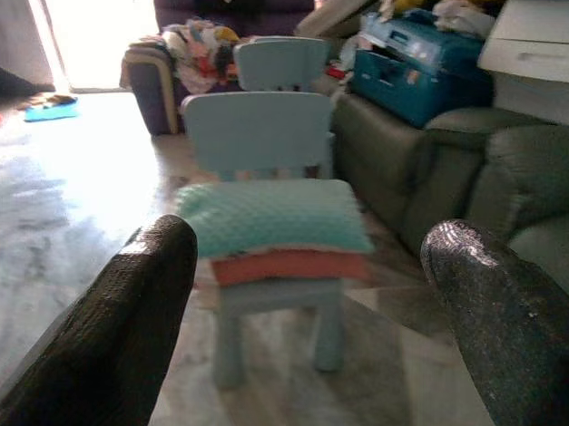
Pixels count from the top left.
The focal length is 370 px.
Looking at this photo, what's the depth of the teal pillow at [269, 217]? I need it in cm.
about 79.9 cm
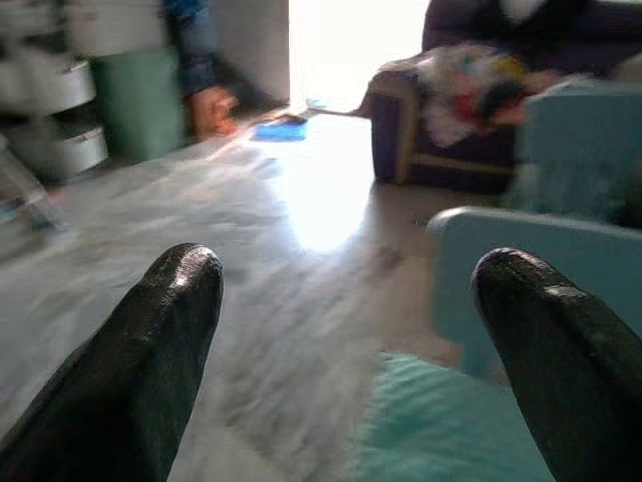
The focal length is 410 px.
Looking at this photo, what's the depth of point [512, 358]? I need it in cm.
about 8.8 cm
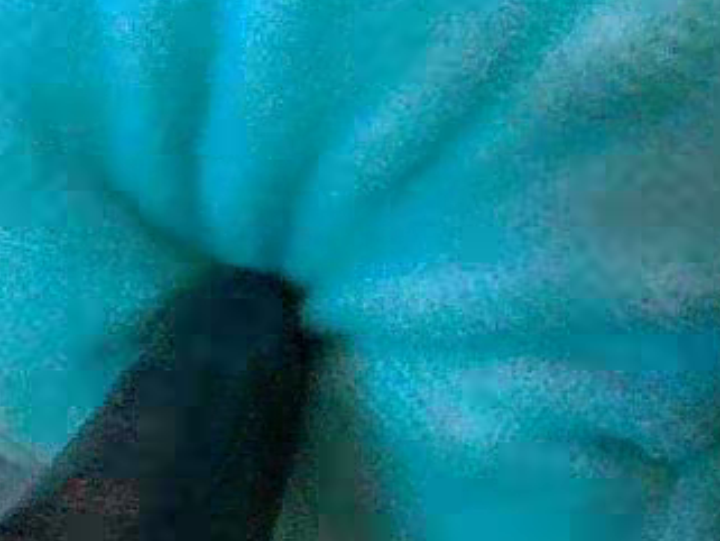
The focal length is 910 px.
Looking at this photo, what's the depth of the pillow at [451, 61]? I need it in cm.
about 6.8 cm
